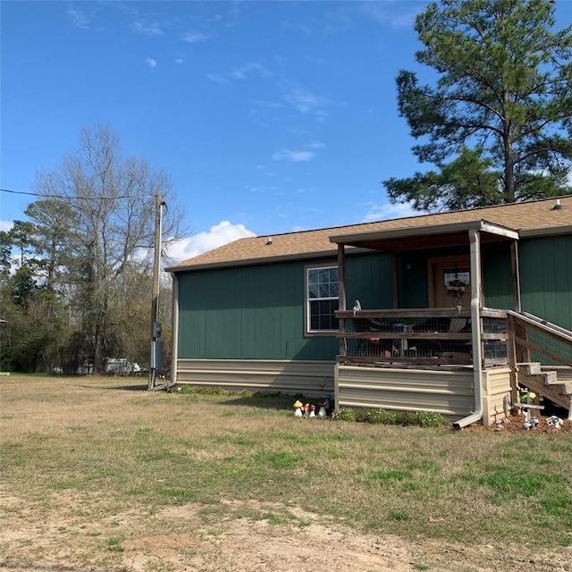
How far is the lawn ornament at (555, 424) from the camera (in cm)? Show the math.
Edges: (546, 423), (563, 423)
Actual size ≈ 22.4 cm
Apparent size = 563 − 546 = 17 px
Focal length ≈ 560 px
Depth = focal length × actual size / apparent size = 560 × 22.4 / 17 = 737.9 cm
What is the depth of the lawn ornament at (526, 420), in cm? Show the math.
Edges: (527, 411), (526, 430)
Actual size ≈ 25.0 cm
Apparent size = √((527 − 526)² + (430 − 411)²) = 19 px
Depth = focal length × actual size / apparent size = 560 × 25.0 / 19 = 736.8 cm
